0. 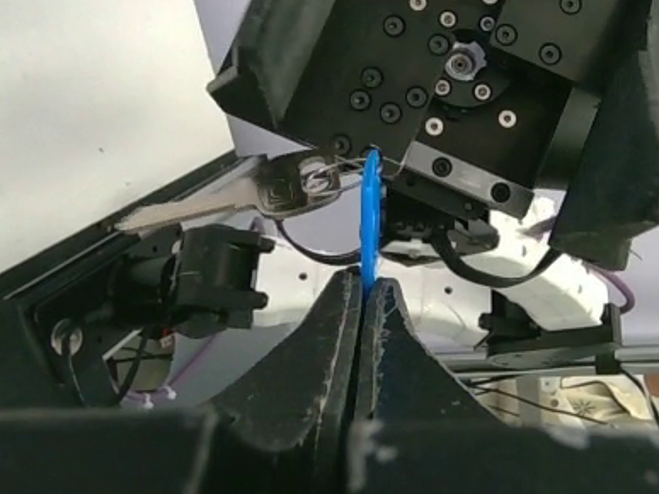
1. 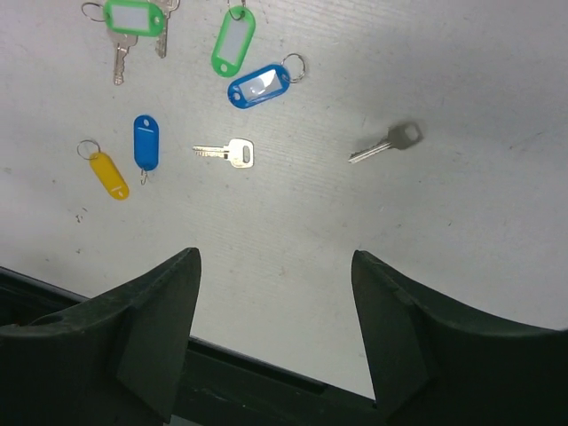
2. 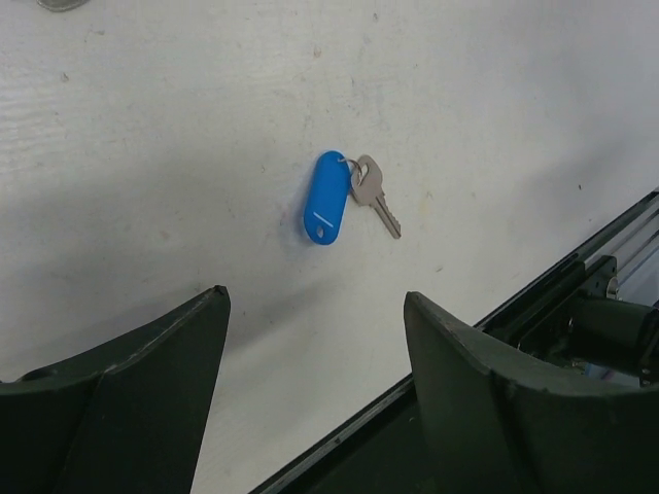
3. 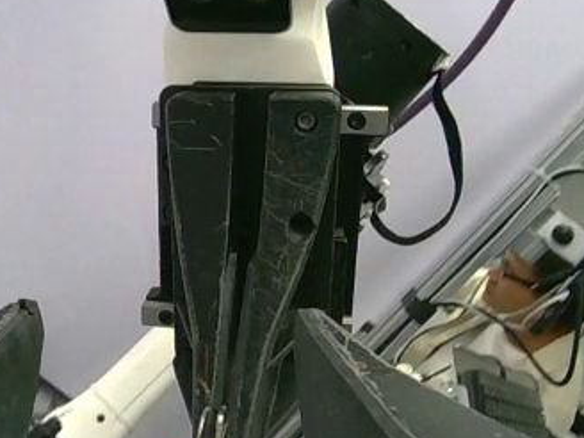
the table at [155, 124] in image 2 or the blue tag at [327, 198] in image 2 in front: table
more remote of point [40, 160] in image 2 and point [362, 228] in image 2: point [362, 228] in image 2
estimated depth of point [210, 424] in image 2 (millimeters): 181
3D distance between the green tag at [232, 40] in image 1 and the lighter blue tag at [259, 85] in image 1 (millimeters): 36
